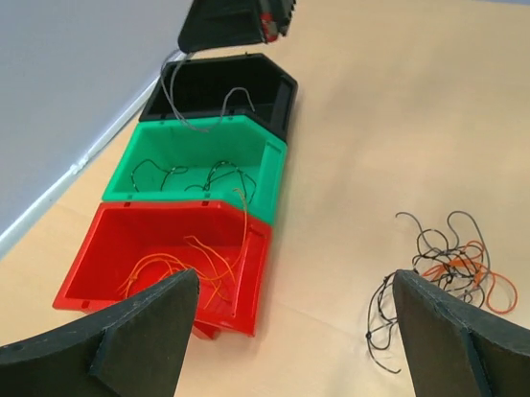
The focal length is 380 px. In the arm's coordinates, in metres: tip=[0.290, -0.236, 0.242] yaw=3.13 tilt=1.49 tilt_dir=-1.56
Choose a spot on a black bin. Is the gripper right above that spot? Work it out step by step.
Black bin: pixel (279, 91)
Going straight down, the gripper lands at: (349, 394)
Offset right in the picture ≈ -0.064 m
Offset up in the picture ≈ 0.365 m
Picture right, in the arm's axes = (cos(yaw), sin(yaw)) = (cos(3.13), sin(3.13)) = (-1.000, 0.012)
Picture up, in the arm's axes = (-sin(yaw), cos(yaw)) = (-0.012, -1.000)
Move = offset right * picture right + offset up * picture up = -0.064 * (-1.000, 0.012) + 0.365 * (-0.012, -1.000) = (0.060, -0.366) m
Target = tip + move = (0.290, -0.236) + (0.060, -0.366) = (0.350, -0.602) m
Length of the move = sqrt(0.060^2 + (-0.366)^2) = 0.371 m
Lined up (within 0.02 m)? 0.371 >= 0.02, so no
